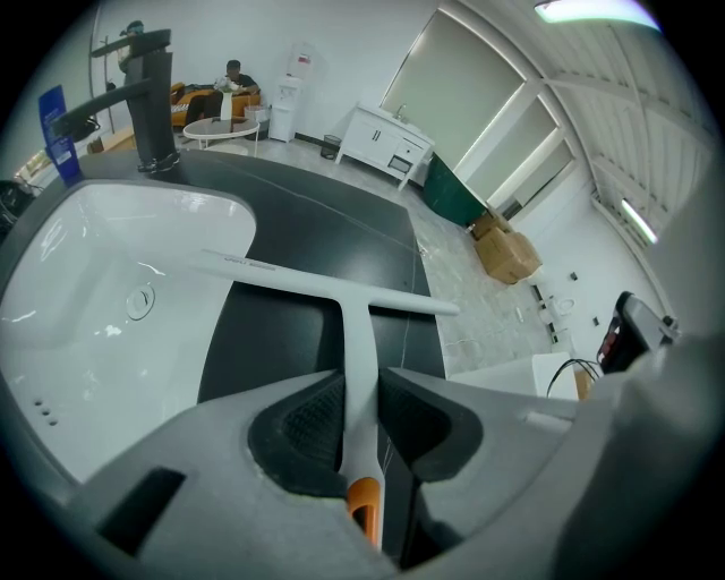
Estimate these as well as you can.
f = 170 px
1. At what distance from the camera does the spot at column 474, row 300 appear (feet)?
roughly 5.4 feet
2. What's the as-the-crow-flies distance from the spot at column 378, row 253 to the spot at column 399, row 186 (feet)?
roughly 8.2 feet
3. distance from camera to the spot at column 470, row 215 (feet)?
roughly 7.9 feet
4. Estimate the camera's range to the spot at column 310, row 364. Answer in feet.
roughly 0.3 feet
